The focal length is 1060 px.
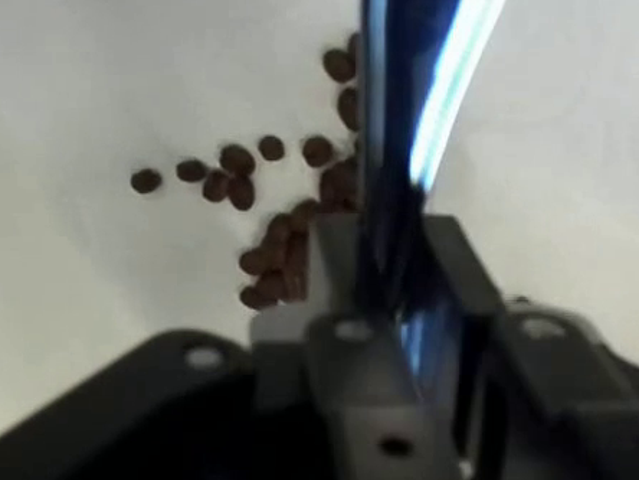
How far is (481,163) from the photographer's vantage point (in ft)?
0.902

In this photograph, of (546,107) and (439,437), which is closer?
(439,437)

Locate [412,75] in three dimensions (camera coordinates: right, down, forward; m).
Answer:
(0.013, -0.023, 0.150)

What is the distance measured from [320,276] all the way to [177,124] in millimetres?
154

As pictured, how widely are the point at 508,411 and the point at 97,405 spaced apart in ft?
0.156

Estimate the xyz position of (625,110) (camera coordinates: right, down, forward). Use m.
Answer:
(0.071, -0.031, 0.258)

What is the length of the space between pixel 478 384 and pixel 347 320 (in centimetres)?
1.9

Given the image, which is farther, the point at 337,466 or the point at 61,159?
the point at 61,159

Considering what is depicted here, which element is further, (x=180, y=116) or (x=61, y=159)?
(x=61, y=159)

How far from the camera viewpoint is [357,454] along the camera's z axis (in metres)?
0.099

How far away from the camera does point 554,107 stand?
262mm

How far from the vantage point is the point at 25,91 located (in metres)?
0.309

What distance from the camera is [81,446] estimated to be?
104 millimetres

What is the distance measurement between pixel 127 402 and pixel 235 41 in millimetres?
182

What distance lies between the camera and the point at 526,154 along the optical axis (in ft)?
0.887

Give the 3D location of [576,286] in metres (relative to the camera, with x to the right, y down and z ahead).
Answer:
(0.065, 0.012, 0.284)

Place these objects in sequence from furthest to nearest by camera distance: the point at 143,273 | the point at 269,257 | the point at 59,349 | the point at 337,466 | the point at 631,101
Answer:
1. the point at 59,349
2. the point at 143,273
3. the point at 269,257
4. the point at 631,101
5. the point at 337,466

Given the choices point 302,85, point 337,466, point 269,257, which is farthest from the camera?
point 269,257

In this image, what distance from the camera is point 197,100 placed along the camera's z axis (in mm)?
292

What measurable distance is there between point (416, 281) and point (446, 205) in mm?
120

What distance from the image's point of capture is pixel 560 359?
127 mm

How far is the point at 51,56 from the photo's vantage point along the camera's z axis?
300 mm

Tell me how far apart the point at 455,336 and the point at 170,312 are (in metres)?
0.200
